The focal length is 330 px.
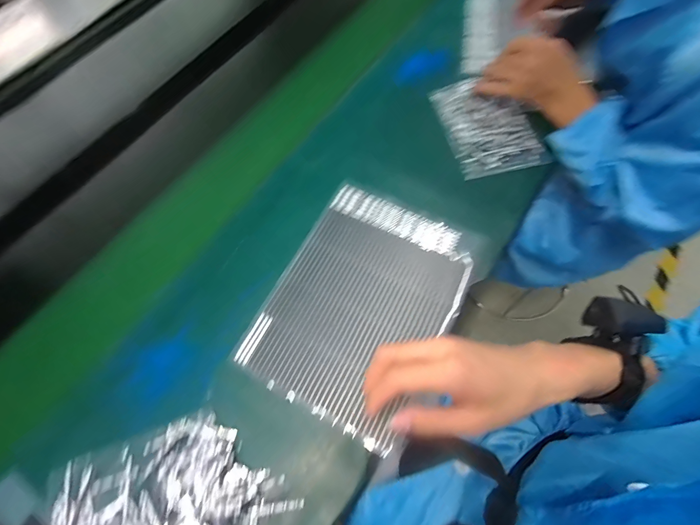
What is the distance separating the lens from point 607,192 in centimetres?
48.9

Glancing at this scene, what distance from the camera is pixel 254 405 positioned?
0.38 meters

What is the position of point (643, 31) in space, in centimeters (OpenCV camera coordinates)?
(34.9, -27.5, 40.7)

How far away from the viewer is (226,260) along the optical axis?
21.17 inches

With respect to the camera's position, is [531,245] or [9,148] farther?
[9,148]

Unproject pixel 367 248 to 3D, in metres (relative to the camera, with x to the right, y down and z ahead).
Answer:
(0.025, -0.020, 0.470)

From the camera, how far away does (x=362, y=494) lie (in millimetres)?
490

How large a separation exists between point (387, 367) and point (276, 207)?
0.39 metres

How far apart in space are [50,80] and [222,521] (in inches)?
45.20

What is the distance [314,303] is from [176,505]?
26.4 centimetres

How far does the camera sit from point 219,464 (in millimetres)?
353

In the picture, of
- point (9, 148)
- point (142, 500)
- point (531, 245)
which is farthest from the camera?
point (9, 148)

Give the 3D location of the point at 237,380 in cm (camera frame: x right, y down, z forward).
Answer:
(-13.7, 14.3, 39.1)

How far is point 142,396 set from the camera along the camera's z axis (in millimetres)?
404

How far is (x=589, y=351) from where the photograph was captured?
0.31m

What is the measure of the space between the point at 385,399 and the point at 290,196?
401 mm

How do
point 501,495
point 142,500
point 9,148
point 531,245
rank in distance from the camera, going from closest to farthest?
1. point 142,500
2. point 501,495
3. point 531,245
4. point 9,148

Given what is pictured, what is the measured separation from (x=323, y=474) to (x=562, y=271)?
675 mm

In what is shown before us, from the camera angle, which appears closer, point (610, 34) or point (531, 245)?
point (610, 34)

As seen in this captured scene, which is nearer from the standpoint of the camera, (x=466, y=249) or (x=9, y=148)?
(x=466, y=249)

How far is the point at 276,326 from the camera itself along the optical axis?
42.8cm

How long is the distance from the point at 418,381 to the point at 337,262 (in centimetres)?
23.7

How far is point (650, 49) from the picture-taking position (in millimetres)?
402
